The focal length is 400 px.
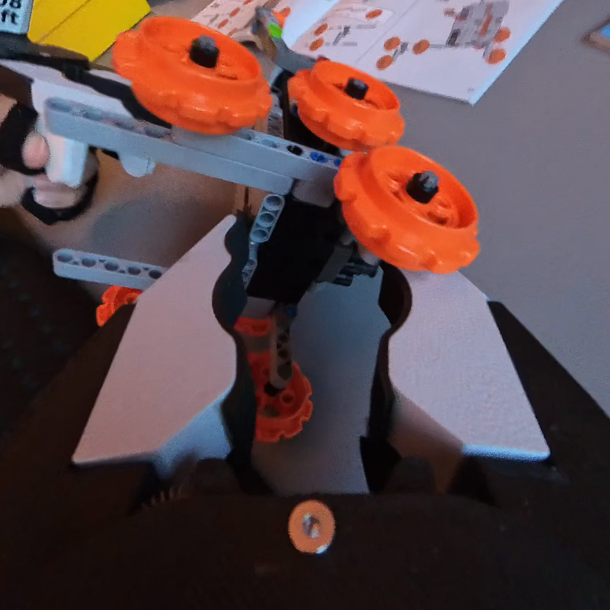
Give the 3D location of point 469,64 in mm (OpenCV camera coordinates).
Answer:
(109, -160, 238)

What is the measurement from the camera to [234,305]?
107mm

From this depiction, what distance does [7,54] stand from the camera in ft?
0.71

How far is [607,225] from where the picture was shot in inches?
6.69

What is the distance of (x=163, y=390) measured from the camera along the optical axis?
0.08 m

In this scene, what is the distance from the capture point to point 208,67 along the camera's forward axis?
8.8 cm

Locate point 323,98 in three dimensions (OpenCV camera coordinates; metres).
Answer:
(0.005, -0.057, 0.102)

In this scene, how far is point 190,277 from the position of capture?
102 millimetres

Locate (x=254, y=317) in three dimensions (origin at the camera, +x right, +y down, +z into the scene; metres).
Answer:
(-0.021, 0.003, 0.170)

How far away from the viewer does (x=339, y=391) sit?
0.19m

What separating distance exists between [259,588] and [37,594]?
0.03 meters

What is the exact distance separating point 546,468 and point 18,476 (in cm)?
7.9

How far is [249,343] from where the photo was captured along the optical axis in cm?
20.4

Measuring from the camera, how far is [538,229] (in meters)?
0.18
